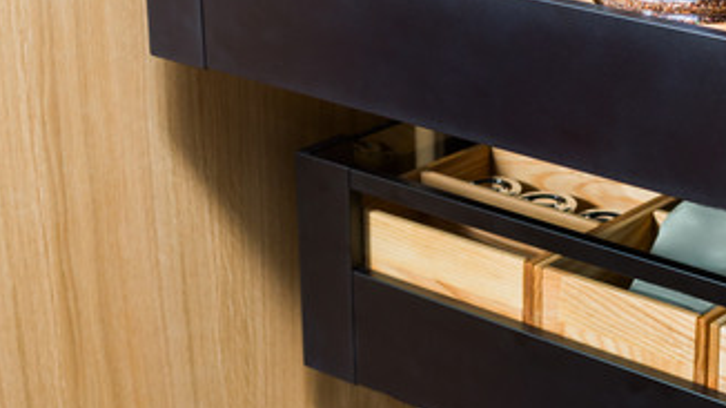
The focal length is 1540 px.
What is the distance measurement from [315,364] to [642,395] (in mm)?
335

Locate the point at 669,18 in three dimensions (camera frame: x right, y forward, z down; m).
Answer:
(0.17, 0.84, -0.10)

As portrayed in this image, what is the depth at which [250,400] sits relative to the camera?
1344mm

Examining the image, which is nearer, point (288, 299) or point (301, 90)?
point (301, 90)

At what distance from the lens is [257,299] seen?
133 centimetres

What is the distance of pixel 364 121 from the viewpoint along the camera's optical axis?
136 centimetres

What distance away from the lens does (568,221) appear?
1169 mm

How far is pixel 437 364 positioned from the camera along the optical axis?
3.80 feet

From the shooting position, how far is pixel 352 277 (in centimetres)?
120

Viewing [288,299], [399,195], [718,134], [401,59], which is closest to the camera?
[718,134]

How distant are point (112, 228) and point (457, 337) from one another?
10.9 inches

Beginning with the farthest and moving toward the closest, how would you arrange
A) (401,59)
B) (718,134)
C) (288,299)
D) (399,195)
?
1. (288,299)
2. (399,195)
3. (401,59)
4. (718,134)

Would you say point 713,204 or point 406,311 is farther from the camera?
point 406,311

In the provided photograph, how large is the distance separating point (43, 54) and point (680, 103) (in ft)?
1.61

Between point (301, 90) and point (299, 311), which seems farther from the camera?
point (299, 311)

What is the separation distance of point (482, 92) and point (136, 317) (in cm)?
42

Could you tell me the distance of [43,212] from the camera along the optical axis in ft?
3.75

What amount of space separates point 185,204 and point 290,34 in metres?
0.26

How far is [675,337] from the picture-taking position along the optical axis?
1007 mm

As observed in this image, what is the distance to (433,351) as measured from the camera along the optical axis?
3.80ft

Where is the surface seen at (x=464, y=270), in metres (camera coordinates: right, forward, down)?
(0.07, 1.13, 0.05)

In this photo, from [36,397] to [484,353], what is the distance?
333 mm

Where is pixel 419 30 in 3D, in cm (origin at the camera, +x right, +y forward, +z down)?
(3, 95, -11)
